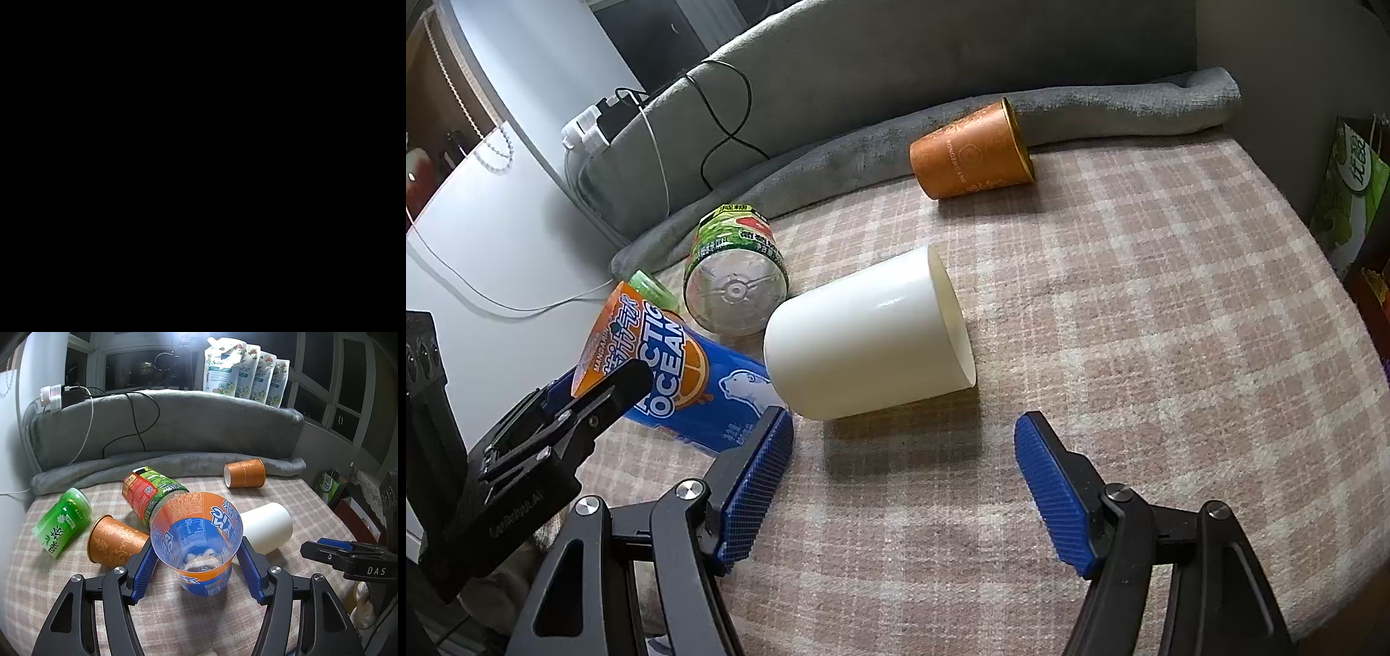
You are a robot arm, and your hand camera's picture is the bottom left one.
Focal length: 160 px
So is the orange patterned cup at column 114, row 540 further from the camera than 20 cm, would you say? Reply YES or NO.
NO
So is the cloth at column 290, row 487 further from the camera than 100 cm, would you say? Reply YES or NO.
NO
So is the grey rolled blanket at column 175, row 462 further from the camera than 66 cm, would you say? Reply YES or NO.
NO
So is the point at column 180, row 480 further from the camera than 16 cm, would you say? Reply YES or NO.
YES
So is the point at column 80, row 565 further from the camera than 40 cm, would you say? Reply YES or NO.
NO
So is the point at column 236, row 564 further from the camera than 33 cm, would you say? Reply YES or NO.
NO
